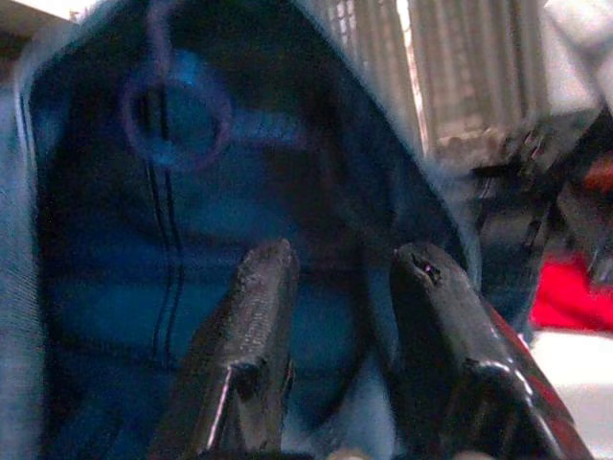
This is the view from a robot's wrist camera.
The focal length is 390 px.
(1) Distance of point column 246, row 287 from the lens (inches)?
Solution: Roughly 3 in.
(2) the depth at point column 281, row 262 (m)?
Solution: The camera is 0.08 m from point column 281, row 262.
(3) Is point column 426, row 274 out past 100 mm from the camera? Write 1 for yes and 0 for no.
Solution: 0
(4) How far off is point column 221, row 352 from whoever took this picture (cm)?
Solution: 6 cm.
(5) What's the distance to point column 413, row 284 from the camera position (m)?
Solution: The depth is 0.08 m.
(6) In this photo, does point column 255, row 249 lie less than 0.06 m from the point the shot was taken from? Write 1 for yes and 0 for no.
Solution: 0
